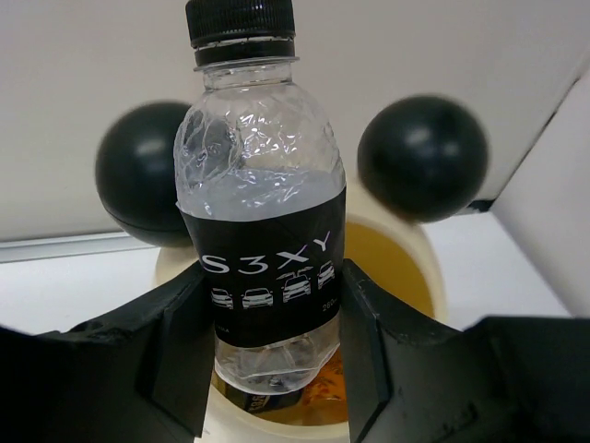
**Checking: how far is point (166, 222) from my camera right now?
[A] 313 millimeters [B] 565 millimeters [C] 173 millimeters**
C

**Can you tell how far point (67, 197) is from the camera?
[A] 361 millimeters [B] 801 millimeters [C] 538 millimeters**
C

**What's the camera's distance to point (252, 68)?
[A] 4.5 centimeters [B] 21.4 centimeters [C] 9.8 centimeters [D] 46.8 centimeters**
C

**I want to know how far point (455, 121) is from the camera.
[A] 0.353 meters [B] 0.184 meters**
B

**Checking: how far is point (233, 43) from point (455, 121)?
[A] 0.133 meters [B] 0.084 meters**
A

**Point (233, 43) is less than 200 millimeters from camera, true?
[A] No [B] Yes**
B

